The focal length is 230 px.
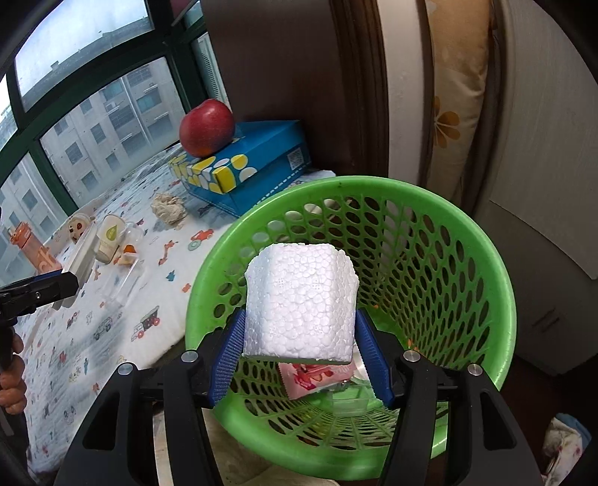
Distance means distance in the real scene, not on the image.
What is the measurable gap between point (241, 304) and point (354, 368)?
6.39 inches

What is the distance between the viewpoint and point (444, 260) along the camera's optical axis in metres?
0.21

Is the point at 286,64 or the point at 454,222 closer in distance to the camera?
the point at 454,222

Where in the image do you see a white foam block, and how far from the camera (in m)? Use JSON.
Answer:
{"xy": [299, 299], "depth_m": 0.110}

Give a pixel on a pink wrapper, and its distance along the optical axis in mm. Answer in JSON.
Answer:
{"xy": [317, 377], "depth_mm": 263}

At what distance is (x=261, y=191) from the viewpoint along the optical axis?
1.024 ft

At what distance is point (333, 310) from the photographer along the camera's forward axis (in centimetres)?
10.8

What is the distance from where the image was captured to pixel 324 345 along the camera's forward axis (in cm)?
10.0

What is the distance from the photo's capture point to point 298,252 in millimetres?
122

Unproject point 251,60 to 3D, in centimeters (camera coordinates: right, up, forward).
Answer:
(-7.7, 32.2, 27.4)

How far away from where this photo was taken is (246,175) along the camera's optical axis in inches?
10.76

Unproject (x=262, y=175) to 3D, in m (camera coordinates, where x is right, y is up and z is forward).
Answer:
(-0.049, 0.109, 0.301)

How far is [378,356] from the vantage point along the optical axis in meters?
0.08

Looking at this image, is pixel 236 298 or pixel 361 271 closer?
pixel 236 298

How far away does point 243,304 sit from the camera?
0.771ft

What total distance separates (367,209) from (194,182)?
9.96 inches

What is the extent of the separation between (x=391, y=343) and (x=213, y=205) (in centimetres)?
35.8

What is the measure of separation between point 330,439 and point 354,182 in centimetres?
24.6

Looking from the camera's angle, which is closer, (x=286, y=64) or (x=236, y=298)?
(x=236, y=298)
